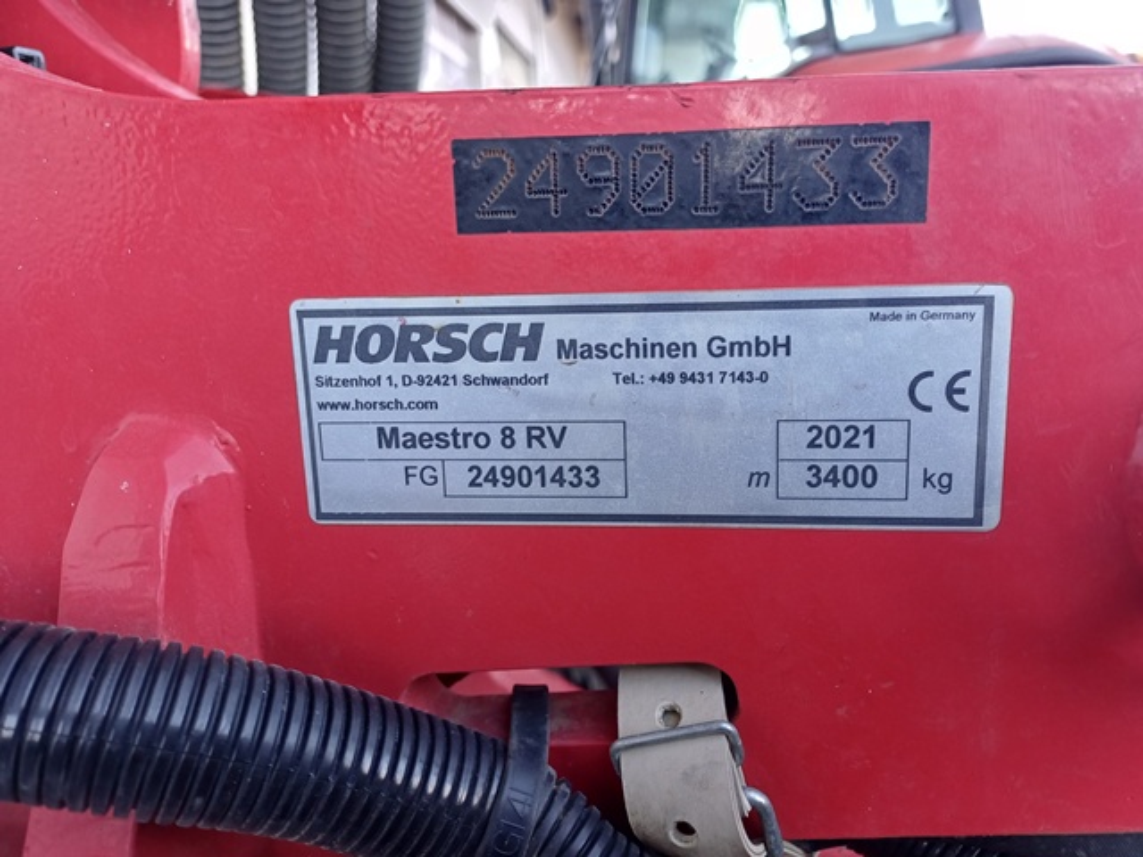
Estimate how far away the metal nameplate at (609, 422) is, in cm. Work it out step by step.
Edges: (301, 408), (1004, 408)
True size ≈ 13.1 cm
Size in the image = 1004 − 301 = 703 px
Focal length ≈ 830 px
Distance = focal length × true size / size in the image = 830 × 13.1 / 703 = 15.5 cm
